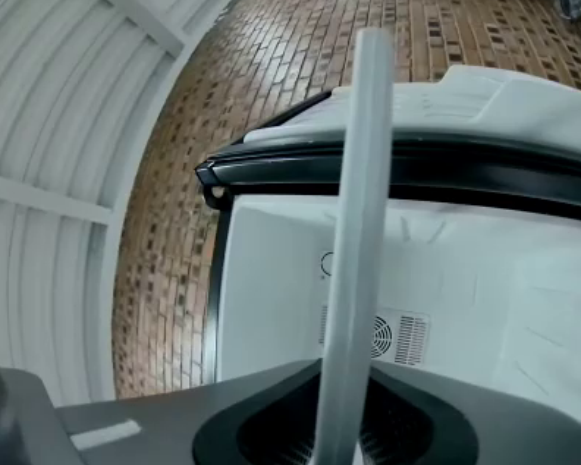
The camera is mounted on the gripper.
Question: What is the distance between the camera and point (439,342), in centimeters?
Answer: The camera is 29.4 cm from point (439,342).

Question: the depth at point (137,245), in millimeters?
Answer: About 1091 mm.

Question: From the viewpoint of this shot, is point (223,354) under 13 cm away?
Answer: No

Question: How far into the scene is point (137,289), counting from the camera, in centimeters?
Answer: The camera is 102.5 cm from point (137,289).

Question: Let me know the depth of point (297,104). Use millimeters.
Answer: Maybe 362 mm.

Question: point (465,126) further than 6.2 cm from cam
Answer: Yes

